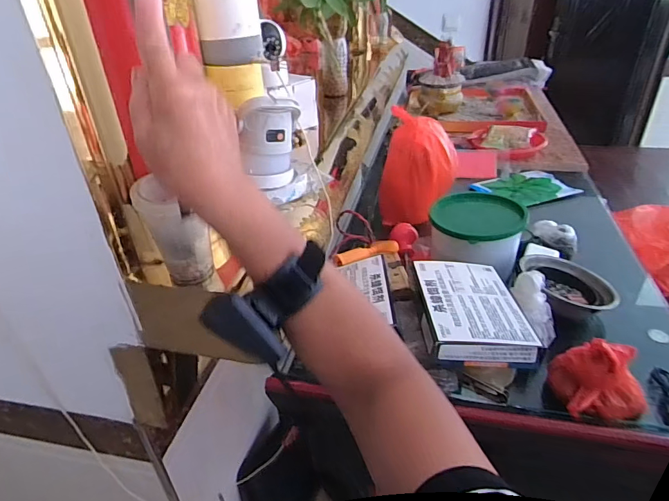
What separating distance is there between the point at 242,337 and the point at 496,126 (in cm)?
95.4

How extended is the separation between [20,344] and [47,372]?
5.0 cm

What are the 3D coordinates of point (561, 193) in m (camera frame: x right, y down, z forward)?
(0.452, -0.115, 0.872)

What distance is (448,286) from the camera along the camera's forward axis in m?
0.53

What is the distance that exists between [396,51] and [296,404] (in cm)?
141.8

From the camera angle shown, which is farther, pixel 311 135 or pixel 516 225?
pixel 311 135

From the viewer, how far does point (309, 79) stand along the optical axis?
0.82 metres

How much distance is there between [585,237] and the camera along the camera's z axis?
2.361 feet

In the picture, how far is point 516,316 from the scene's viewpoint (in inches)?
19.38

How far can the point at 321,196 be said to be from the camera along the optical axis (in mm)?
646

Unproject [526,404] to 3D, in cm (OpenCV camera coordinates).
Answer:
(22.8, 18.3, 51.9)

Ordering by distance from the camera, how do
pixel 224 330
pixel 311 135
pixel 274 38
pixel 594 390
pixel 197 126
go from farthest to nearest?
pixel 311 135 → pixel 274 38 → pixel 594 390 → pixel 224 330 → pixel 197 126

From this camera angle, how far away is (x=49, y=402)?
617mm

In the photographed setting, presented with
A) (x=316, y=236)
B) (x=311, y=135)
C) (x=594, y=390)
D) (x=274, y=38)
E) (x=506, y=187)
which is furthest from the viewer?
(x=506, y=187)

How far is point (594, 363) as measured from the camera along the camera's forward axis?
1.477 ft

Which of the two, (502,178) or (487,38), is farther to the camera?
(487,38)

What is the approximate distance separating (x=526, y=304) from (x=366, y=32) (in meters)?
1.30

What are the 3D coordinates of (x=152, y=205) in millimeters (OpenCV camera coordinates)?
(-170, -42, 409)

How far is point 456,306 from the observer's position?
497mm

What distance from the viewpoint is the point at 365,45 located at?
1567 millimetres

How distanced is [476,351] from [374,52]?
131.4 centimetres

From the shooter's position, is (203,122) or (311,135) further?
(311,135)

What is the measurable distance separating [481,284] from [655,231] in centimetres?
55.3
